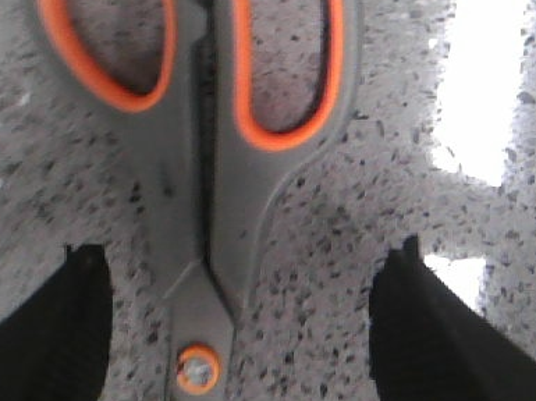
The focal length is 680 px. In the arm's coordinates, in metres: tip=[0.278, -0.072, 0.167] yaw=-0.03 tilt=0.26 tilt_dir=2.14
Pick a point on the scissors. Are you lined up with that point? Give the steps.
Scissors: at (217, 144)
Spot straight below the gripper: (268, 220)
Offset right in the picture: about -0.013 m
Offset up in the picture: about 0.017 m
Picture right, in the arm's axes = (cos(yaw), sin(yaw)) = (cos(-0.03), sin(-0.03)) = (1.000, -0.030)
Picture up, in the arm's axes = (-sin(yaw), cos(yaw)) = (0.030, 1.000)
Move = offset right * picture right + offset up * picture up = -0.013 * (1.000, -0.030) + 0.017 * (0.030, 1.000) = (-0.012, 0.017) m
New position = tip + move = (0.278, -0.072) + (-0.012, 0.017) = (0.266, -0.055) m
Length of the move = sqrt((-0.012)^2 + 0.017^2) = 0.021 m
Lined up (within 0.02 m)? 0.021 >= 0.02, so no
